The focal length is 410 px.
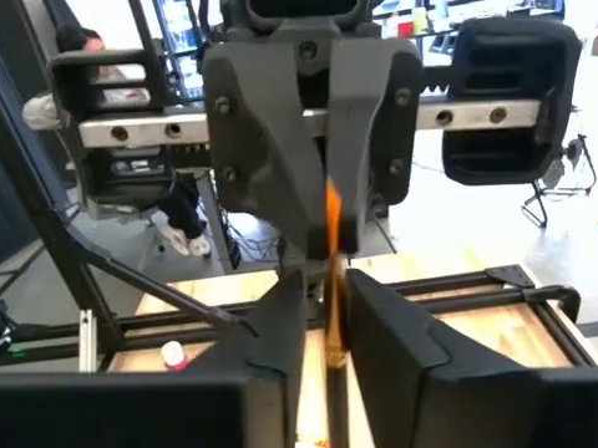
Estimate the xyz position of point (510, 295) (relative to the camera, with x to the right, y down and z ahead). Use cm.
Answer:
(34.9, 11.8, 67.5)

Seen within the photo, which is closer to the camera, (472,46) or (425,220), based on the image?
(472,46)

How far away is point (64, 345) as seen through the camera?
755 millimetres

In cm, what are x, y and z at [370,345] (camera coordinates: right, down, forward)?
(1.4, 2.5, 8.3)

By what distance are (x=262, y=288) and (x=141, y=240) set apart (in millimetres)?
1956

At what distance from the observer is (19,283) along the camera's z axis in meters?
2.610

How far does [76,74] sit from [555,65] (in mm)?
174

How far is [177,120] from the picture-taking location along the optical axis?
0.149 meters

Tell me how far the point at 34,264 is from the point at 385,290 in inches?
129.96

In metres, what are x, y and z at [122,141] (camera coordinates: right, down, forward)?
(-0.066, -0.031, 0.151)

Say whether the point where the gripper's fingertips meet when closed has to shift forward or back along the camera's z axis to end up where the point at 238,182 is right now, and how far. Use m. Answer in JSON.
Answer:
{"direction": "forward", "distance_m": 0.036}

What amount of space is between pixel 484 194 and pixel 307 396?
8.012ft

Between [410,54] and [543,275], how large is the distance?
2.127m

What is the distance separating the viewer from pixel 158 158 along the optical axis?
0.168 m

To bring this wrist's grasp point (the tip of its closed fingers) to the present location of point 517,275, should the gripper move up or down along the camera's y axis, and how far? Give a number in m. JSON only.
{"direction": "down", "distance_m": 0.072}

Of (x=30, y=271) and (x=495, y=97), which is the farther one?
(x=30, y=271)

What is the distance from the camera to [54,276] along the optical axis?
2.592 meters

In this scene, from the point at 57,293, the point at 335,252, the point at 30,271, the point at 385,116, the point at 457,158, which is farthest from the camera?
the point at 30,271

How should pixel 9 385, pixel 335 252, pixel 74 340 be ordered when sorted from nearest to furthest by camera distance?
1. pixel 9 385
2. pixel 335 252
3. pixel 74 340

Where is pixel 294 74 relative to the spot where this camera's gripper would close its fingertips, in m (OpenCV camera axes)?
(-0.010, -0.063, 0.014)

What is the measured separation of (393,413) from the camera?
0.236 ft

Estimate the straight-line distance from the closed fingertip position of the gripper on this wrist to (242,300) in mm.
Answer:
704

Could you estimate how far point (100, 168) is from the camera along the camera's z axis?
16.5cm

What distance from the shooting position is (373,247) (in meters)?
2.331

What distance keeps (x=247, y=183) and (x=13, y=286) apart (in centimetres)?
306.9

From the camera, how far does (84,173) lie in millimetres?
155
